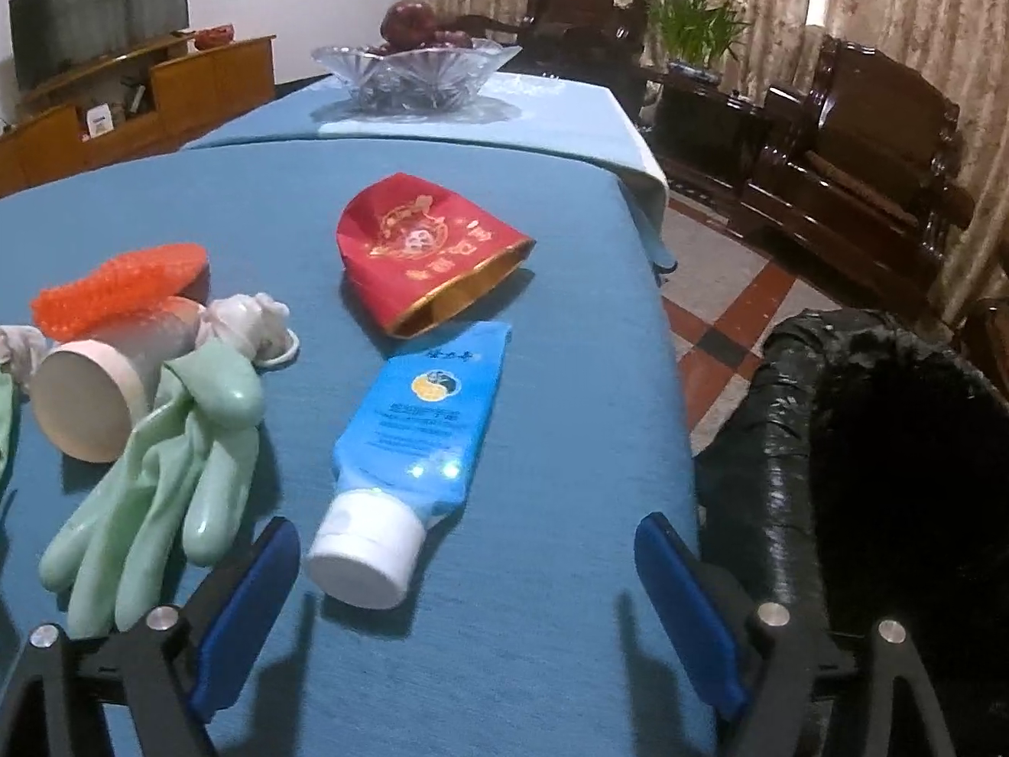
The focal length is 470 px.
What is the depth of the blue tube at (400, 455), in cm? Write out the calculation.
Actual size ~ 4.6 cm
Endpoints: (340, 438), (470, 476)
Size in the image = sqrt((470 - 340)**2 + (476 - 438)**2) = 135 px
Distance = focal length * actual size / size in the image = 470 * 4.6 / 135 = 16.0 cm
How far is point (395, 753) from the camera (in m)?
0.095
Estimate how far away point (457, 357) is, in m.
0.190
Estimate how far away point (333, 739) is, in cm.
9.6
